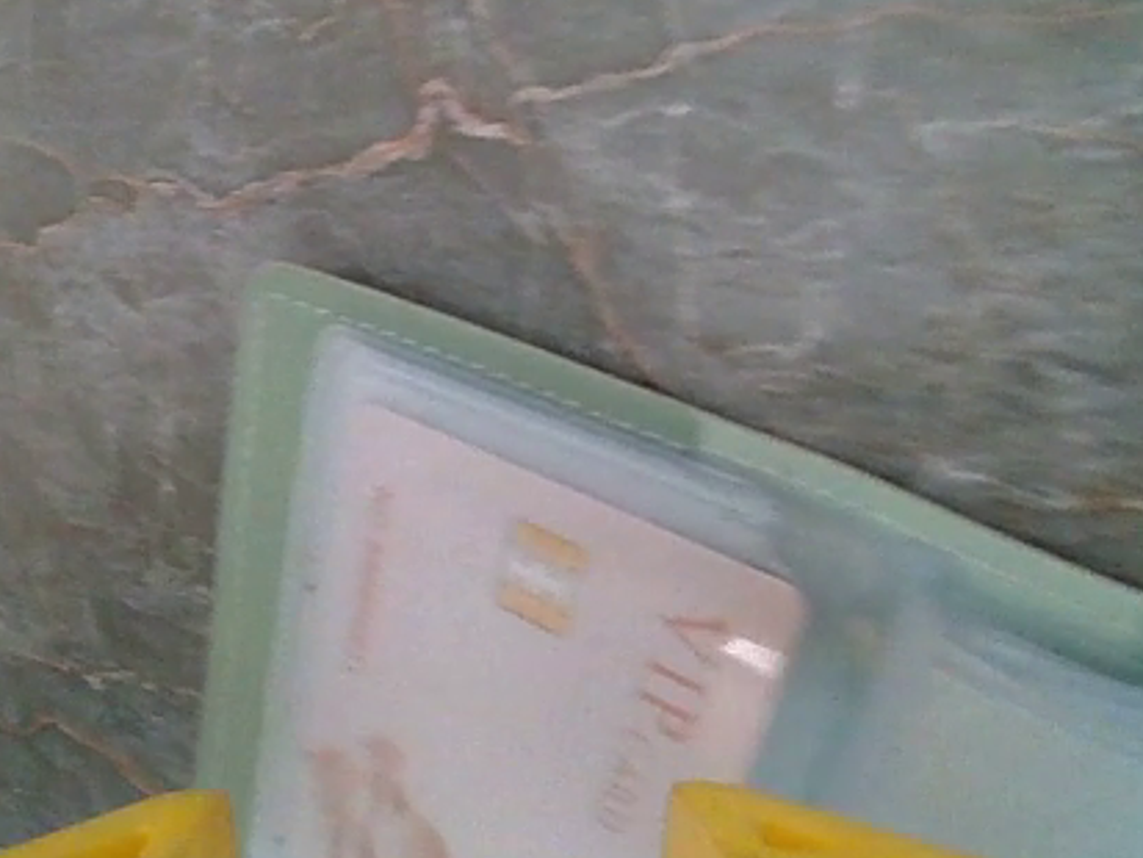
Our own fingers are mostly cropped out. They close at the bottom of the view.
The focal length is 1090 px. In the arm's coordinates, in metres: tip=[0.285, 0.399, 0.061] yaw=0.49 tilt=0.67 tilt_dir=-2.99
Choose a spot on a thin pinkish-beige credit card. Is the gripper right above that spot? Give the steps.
Thin pinkish-beige credit card: pixel (524, 657)
Going straight down, the gripper lands at: (607, 700)
Offset right in the image: about -0.010 m
Offset up in the image: about 0.002 m
Image right, in the arm's axes = (cos(yaw), sin(yaw)) = (cos(0.49), sin(0.49)) = (0.882, 0.471)
Image up, in the arm's axes = (-sin(yaw), cos(yaw)) = (-0.471, 0.882)
Move = offset right * image right + offset up * image up = -0.010 * (0.882, 0.471) + 0.002 * (-0.471, 0.882) = (-0.010, -0.003) m
New position = tip + move = (0.285, 0.399) + (-0.010, -0.003) = (0.275, 0.396) m
Distance to move = sqrt((-0.010)^2 + (-0.003)^2) = 0.010 m
Lined up (within 0.02 m)? 0.010 < 0.02, so yes
